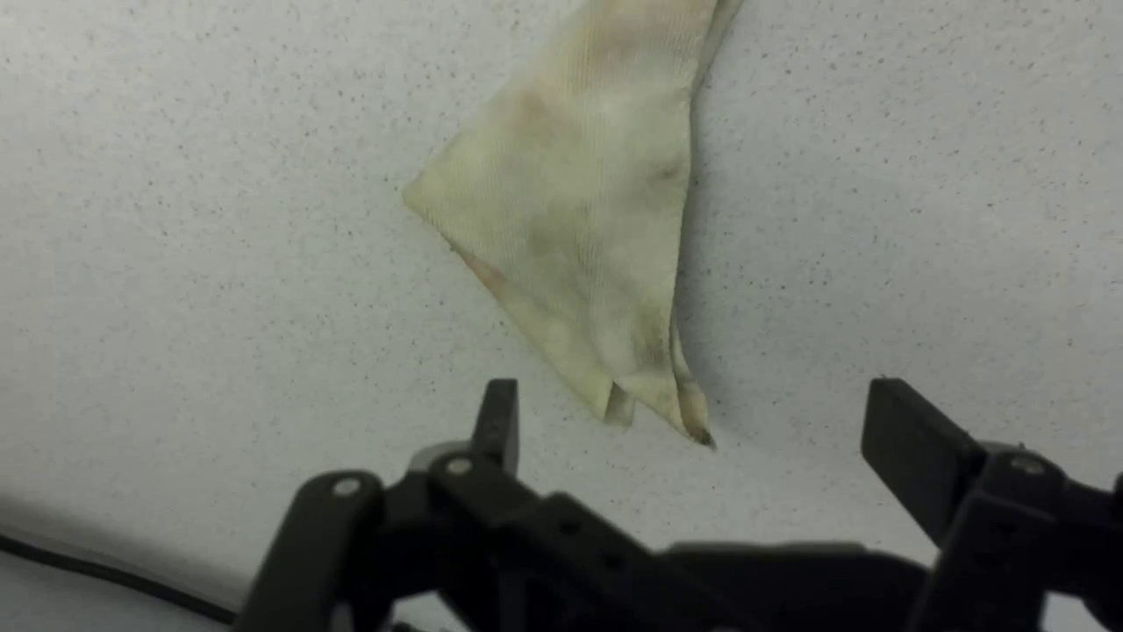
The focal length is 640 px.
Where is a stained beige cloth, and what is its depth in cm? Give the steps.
Pixel: (551, 190)
Endpoints: (406, 201), (680, 219)
Size in pixels = √((680 − 406)² + (219 − 201)²) = 275 px
Actual size ≈ 13.7 cm
Distance = focal length × actual size ÷ size in pixels = 640 × 13.7 ÷ 275 = 31.9 cm
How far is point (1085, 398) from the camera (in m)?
0.365
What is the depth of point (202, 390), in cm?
41.2
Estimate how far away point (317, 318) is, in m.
0.379
